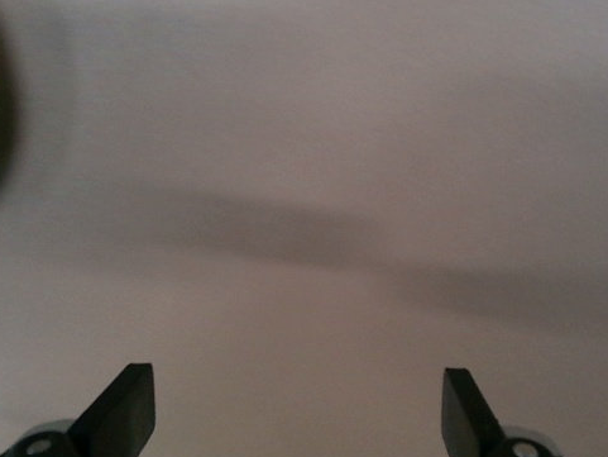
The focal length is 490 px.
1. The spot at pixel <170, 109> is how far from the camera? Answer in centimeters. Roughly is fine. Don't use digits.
twenty-five centimetres
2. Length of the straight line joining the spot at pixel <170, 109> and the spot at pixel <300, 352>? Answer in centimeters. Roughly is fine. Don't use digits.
sixteen centimetres
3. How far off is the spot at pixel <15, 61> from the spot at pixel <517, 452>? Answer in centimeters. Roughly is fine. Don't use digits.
twenty-nine centimetres
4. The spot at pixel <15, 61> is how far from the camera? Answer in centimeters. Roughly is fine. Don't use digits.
twenty-six centimetres
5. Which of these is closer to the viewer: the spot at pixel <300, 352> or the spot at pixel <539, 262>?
the spot at pixel <539, 262>
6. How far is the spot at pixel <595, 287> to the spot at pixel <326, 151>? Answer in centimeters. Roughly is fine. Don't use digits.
sixteen centimetres
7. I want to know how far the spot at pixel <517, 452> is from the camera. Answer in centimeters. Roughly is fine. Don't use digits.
ten centimetres
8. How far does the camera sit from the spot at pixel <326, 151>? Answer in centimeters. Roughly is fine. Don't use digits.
twenty-five centimetres
